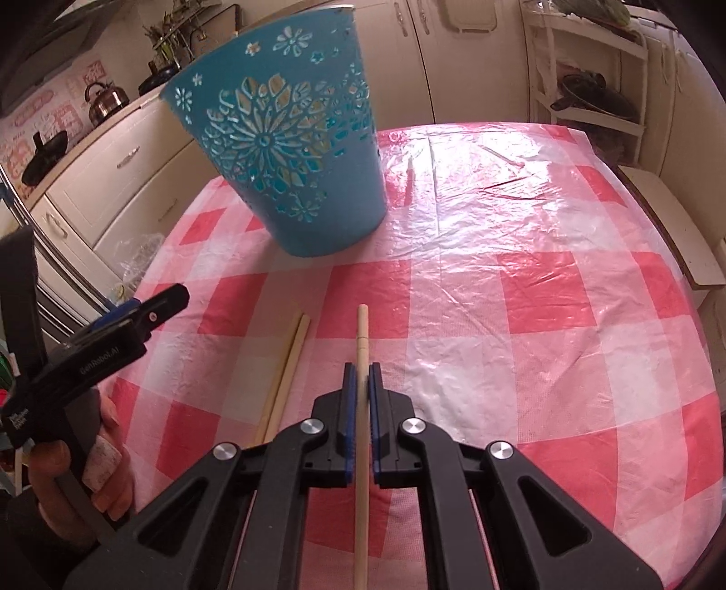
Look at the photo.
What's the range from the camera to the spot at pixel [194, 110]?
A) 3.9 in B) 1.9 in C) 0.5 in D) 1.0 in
A
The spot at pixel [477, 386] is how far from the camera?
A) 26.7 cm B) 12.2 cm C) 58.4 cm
B
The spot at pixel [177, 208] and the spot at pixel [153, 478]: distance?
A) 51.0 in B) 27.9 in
A
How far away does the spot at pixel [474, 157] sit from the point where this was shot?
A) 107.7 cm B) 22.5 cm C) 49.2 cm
B
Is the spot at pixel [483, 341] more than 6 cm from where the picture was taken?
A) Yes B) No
A
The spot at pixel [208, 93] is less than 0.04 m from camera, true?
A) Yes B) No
B
